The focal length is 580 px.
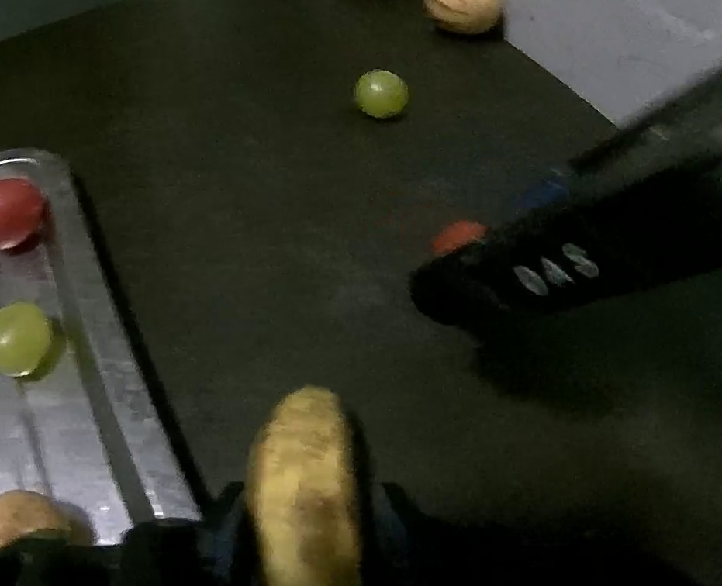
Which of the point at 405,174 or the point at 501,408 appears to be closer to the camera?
the point at 501,408

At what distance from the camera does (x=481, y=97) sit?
32.7cm

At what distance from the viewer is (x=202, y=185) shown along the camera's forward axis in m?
0.258

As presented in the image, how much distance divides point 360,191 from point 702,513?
198 mm

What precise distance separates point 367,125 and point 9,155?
0.187 metres

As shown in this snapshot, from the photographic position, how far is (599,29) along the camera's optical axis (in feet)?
1.023

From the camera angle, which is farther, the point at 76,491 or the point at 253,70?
the point at 253,70

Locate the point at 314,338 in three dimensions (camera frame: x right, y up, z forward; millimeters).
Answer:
(-17, -16, 209)

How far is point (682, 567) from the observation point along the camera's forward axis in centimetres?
16.1

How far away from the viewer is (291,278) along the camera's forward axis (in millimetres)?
226

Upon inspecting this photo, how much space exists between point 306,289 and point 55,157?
0.475 feet

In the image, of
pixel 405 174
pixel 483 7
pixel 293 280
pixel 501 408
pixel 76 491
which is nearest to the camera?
pixel 76 491

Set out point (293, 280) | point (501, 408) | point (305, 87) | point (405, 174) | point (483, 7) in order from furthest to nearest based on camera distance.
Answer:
1. point (483, 7)
2. point (305, 87)
3. point (405, 174)
4. point (293, 280)
5. point (501, 408)

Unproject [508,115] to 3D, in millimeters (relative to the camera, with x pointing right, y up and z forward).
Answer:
(86, 105, 317)

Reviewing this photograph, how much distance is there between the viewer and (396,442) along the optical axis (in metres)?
0.185

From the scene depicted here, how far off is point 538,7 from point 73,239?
1.073ft

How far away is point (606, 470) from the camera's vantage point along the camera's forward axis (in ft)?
0.602

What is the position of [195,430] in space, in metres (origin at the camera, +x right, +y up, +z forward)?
(-0.055, -0.045, 0.182)

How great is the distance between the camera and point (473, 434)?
18.9cm

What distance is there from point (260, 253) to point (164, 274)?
0.040 meters

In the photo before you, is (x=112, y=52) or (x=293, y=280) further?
(x=112, y=52)

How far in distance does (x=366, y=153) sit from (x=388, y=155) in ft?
0.036

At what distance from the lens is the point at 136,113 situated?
296mm
